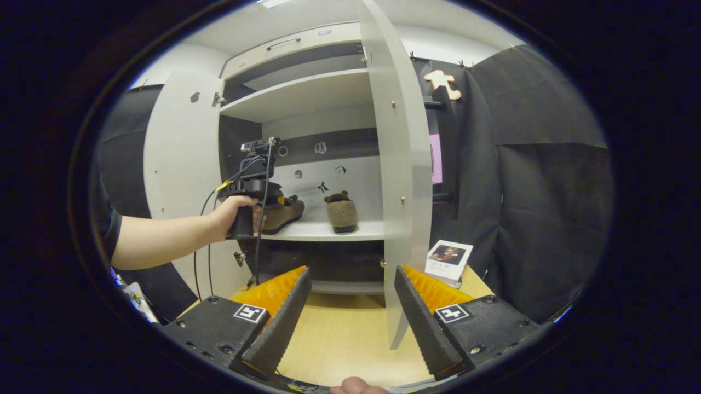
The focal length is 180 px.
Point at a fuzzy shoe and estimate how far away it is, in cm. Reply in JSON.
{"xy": [339, 204], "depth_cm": 42.7}
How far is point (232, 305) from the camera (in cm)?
6.3
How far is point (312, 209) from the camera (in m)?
0.693
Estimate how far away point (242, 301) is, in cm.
7.6
